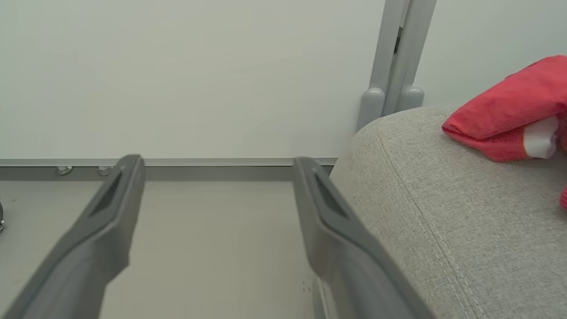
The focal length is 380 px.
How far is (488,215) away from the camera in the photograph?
0.305 m

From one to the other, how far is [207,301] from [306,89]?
1.292ft

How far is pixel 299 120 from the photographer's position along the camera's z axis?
2.367ft

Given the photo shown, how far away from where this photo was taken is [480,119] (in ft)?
1.118

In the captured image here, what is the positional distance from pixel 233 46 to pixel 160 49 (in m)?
0.126

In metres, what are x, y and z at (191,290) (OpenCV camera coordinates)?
(-0.147, 0.211, 0.597)

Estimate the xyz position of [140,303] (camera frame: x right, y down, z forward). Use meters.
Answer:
(-0.222, 0.227, 0.568)

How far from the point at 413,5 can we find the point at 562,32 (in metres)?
0.246

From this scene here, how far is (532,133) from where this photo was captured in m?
0.320

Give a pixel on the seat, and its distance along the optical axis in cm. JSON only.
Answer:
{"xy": [463, 244], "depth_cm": 29.4}

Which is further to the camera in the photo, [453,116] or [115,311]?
[115,311]

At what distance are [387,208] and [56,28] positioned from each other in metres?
0.575

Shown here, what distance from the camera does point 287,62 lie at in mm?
651

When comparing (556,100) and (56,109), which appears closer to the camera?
(556,100)

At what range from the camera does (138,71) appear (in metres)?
0.624

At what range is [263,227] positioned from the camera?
71.4 centimetres

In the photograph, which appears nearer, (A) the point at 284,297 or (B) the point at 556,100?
(B) the point at 556,100

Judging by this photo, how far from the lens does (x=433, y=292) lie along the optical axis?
0.285m
